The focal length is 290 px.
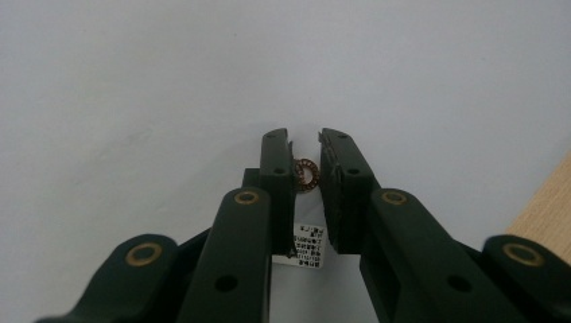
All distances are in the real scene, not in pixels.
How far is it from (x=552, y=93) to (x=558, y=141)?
0.83 inches

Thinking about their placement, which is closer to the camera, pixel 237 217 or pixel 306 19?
pixel 237 217

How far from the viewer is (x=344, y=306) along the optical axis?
0.343 feet

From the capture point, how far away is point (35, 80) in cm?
11.9

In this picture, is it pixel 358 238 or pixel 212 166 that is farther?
pixel 212 166

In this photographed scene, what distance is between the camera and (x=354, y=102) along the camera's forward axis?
0.120 meters

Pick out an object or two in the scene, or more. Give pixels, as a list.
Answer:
- small brass ring (305, 174)

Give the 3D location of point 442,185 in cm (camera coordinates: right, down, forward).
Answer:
(6.1, 0.9, 11.4)

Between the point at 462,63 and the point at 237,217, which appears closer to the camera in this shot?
the point at 237,217

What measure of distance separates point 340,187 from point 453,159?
6.3 cm

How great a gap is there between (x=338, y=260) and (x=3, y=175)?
13.1 centimetres

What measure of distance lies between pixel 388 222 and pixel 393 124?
63 mm

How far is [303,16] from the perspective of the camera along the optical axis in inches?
4.98

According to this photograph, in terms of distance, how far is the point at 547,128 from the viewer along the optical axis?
11.9 centimetres

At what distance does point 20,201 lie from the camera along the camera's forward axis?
0.360 ft

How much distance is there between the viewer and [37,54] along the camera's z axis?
0.121 m

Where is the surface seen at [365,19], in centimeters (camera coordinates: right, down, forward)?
(3.5, -6.2, 12.7)

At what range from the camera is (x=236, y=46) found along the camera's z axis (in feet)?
0.404
